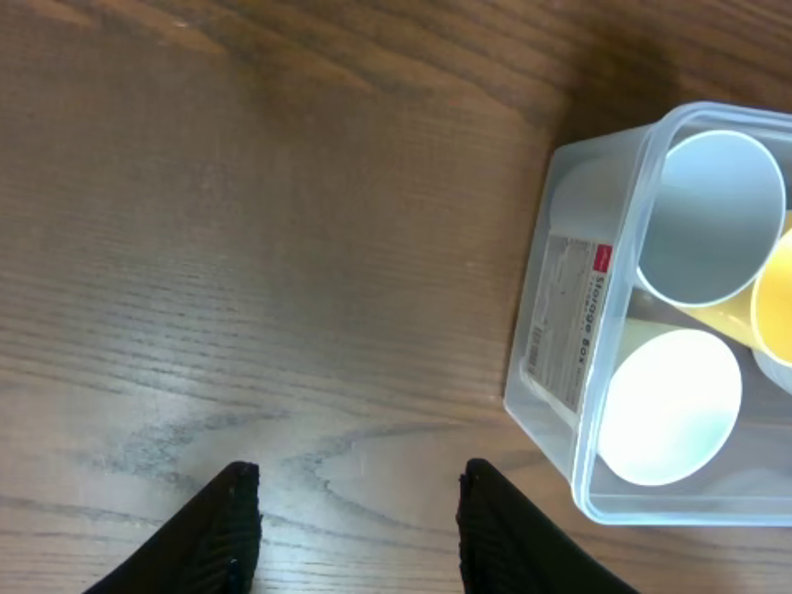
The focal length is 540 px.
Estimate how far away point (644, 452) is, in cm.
24.9
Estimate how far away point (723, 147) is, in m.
0.228
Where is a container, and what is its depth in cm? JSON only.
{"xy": [784, 477], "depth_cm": 39.0}
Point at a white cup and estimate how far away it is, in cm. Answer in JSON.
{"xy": [675, 390], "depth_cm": 24.5}
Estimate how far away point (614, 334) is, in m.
0.226
